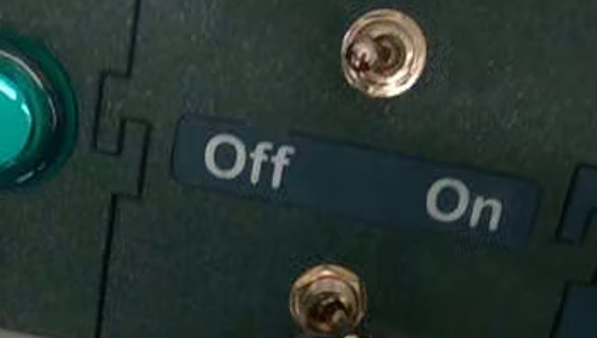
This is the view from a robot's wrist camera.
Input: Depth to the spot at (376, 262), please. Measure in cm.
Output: 15.4 centimeters
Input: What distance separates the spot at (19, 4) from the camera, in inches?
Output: 5.8 inches
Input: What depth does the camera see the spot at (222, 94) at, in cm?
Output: 14.9 centimeters
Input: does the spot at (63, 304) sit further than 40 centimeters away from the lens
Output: No
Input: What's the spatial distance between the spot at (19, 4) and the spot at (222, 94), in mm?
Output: 44 millimeters
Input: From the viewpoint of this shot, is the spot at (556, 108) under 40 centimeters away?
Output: Yes
